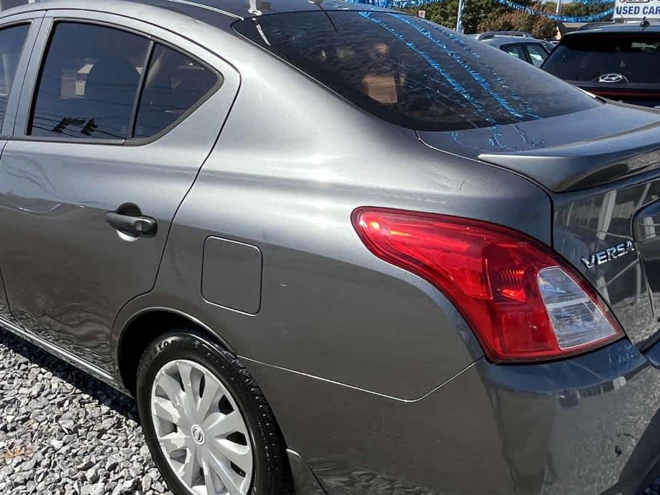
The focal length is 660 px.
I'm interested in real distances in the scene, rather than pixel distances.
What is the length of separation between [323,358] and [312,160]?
1.70 feet

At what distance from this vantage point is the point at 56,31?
8.59 ft

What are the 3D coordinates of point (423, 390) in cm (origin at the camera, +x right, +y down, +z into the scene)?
(21, 33, 153)

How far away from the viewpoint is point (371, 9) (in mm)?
2750

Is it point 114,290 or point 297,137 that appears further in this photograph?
point 114,290

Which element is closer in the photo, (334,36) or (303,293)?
(303,293)

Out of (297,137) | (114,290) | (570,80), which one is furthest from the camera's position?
(570,80)

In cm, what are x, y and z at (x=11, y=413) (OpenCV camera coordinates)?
(-143, 75, 293)

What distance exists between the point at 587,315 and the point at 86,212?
63.5 inches

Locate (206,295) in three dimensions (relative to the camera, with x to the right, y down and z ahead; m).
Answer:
(-0.36, 0.14, 1.90)

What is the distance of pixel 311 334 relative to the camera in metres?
1.68

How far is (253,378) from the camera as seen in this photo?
1866 mm

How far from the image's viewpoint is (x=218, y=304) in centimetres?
187

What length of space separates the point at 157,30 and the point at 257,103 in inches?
22.9

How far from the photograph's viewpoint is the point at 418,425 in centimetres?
157

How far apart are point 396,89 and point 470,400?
949mm

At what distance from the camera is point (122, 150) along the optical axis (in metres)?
2.21

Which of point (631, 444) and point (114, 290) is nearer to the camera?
point (631, 444)

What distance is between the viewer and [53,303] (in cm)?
253

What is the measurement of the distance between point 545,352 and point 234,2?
169 centimetres

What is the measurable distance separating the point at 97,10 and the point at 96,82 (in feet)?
0.94

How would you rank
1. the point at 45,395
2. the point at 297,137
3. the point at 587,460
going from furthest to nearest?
the point at 45,395 → the point at 297,137 → the point at 587,460

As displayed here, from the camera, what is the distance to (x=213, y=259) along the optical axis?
6.12 feet
